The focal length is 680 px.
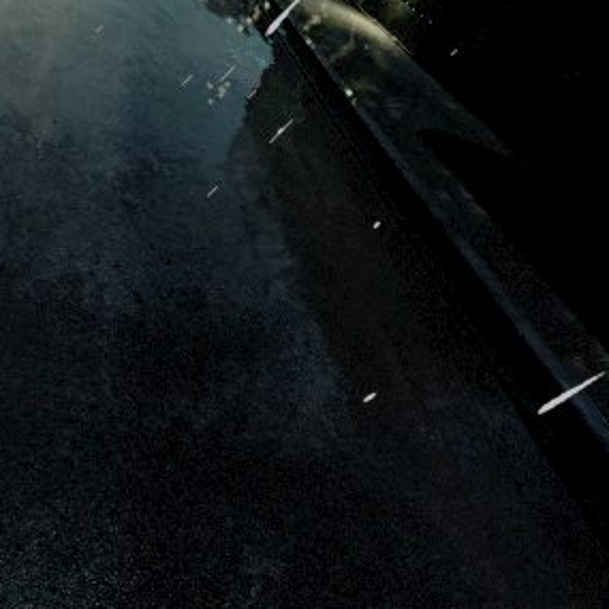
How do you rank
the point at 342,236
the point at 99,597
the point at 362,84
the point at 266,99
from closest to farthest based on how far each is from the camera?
1. the point at 99,597
2. the point at 342,236
3. the point at 266,99
4. the point at 362,84

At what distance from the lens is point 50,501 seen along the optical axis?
3.44m

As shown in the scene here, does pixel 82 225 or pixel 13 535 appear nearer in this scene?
pixel 13 535

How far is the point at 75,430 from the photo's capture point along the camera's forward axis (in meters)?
3.95

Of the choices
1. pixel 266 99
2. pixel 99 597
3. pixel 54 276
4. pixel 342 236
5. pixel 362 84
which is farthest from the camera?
pixel 362 84

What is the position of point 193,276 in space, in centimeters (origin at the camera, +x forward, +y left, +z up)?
(617, 103, 25)

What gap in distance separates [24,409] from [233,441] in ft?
4.75

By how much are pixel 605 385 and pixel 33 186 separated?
7062mm

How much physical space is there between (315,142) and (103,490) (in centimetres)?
875

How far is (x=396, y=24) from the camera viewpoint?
26.4 m

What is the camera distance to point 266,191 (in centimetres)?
877

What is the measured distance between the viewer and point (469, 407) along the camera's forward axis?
667 centimetres

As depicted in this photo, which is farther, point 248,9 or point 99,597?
point 248,9

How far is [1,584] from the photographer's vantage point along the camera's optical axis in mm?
2917

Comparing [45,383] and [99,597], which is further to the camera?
[45,383]

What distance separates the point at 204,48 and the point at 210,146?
5.16 metres

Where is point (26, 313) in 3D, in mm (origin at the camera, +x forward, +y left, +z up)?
(4602, 1982, -54)

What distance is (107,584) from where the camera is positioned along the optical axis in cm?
323

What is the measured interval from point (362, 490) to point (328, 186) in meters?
5.88

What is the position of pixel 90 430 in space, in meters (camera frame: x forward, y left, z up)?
(4.01, 1.32, -0.78)

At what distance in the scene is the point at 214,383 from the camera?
5037 mm

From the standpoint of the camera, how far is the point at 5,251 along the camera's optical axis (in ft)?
16.6

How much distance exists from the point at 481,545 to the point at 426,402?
154 centimetres
